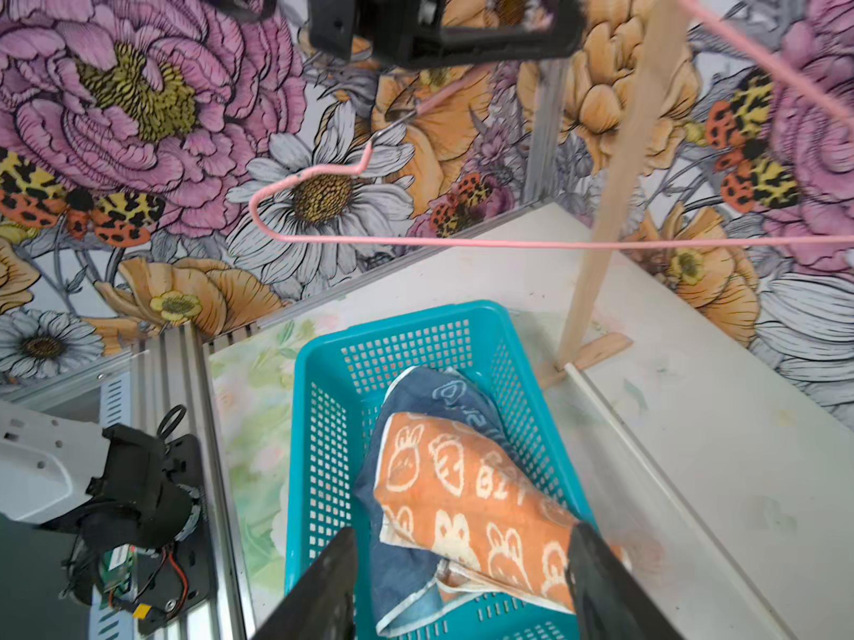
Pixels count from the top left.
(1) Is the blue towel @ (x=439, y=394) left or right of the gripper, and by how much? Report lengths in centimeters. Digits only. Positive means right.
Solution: -3.6
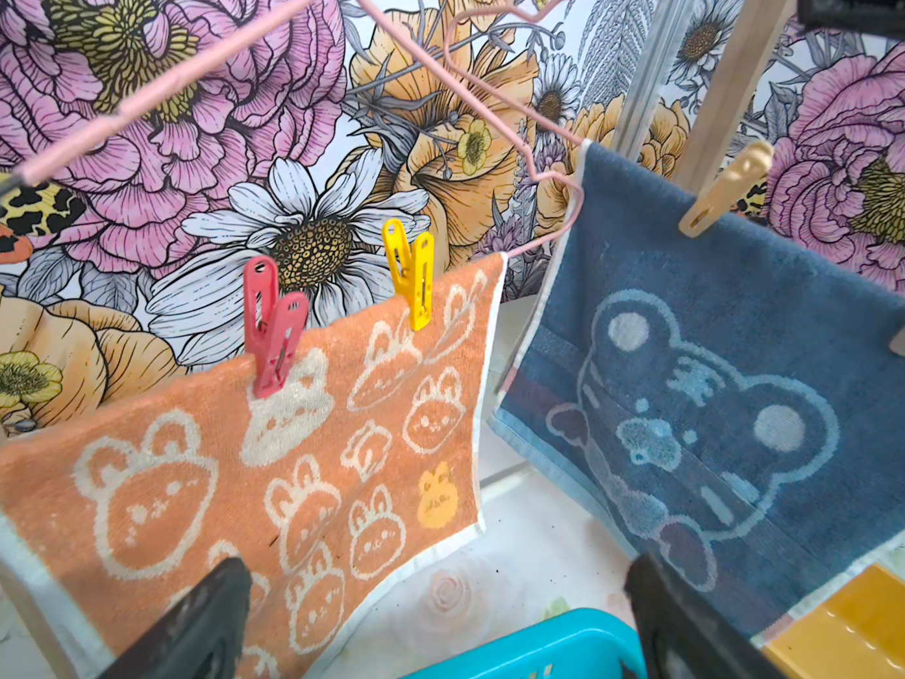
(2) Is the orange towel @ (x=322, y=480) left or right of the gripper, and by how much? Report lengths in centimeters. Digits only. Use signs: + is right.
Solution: -7.0
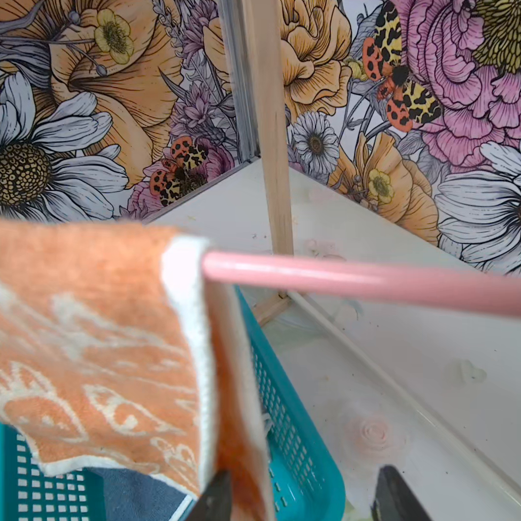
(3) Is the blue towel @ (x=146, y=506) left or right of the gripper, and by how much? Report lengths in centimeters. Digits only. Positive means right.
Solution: -15.2
